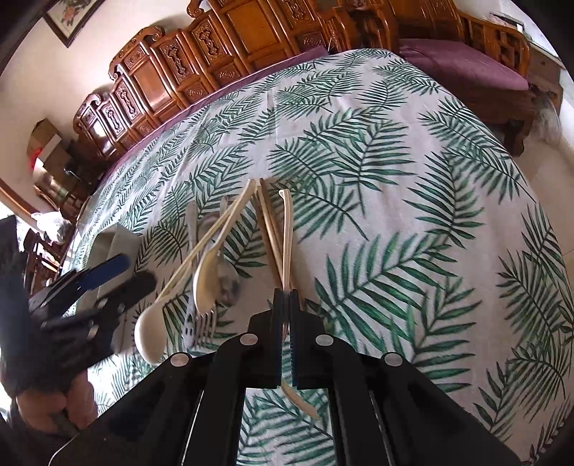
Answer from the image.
[request] What's the camera depth reading for the white plastic fork at (287, 229)? Roughly is fine.
[reply] 19 cm from the camera.
[request] how far away is the spot at (261, 243) from the camera in this shot
Roughly is fine.
[reply] Depth: 22 cm.
[request] farther from camera: the spot at (395, 322) or the spot at (314, 130)?
[reply] The farther one is the spot at (314, 130).
